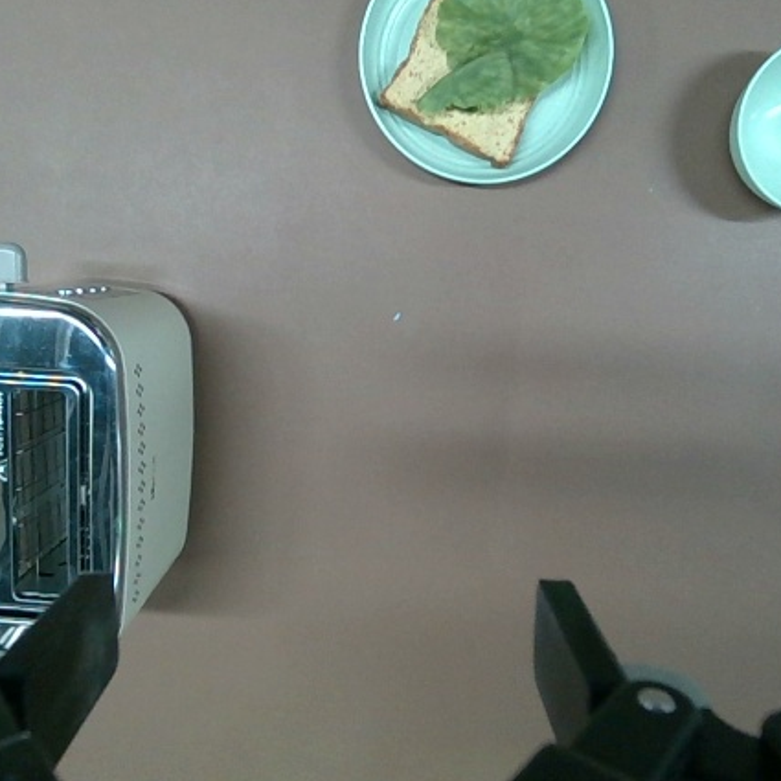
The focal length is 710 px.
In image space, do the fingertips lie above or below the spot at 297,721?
In the image, the fingertips are above the spot at 297,721.
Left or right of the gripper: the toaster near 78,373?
Hmm, left.
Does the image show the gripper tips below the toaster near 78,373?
Yes.
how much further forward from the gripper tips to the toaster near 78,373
10.8in from the fingertips.
